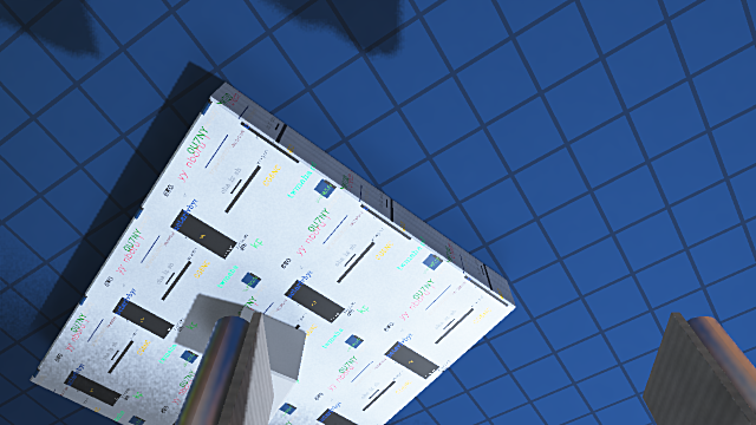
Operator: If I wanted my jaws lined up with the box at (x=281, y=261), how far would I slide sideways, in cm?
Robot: 5.6 cm left
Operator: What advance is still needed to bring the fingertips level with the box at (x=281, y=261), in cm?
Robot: approximately 9.7 cm
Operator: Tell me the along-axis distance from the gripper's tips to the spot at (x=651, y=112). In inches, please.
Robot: approximately 4.7 in
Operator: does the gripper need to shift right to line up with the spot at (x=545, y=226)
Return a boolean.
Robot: true
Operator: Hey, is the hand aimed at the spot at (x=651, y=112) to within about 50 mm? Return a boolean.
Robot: false
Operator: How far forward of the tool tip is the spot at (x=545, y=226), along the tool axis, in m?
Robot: approximately 0.118 m
